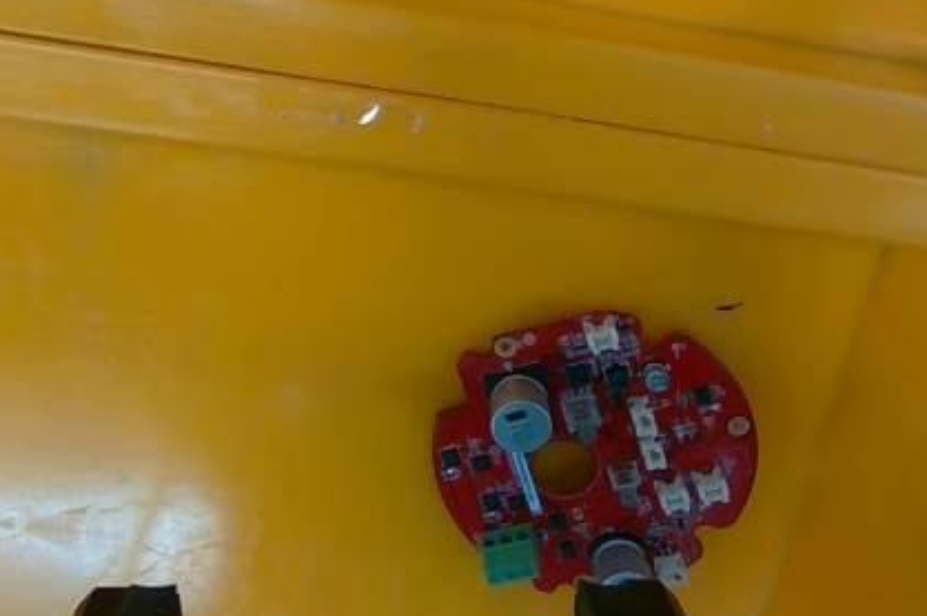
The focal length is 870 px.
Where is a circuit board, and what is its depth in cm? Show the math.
Position in the image: (661, 446)
Endpoints: (434, 458), (756, 441)
Size in pixels = √((756 − 434)² + (458 − 441)²) = 322 px
Actual size ≈ 9.1 cm
Depth = focal length × actual size / size in pixels = 870 × 9.1 / 322 = 24.6 cm
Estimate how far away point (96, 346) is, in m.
0.242
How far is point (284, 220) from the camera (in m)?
0.234
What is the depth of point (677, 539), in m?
0.255
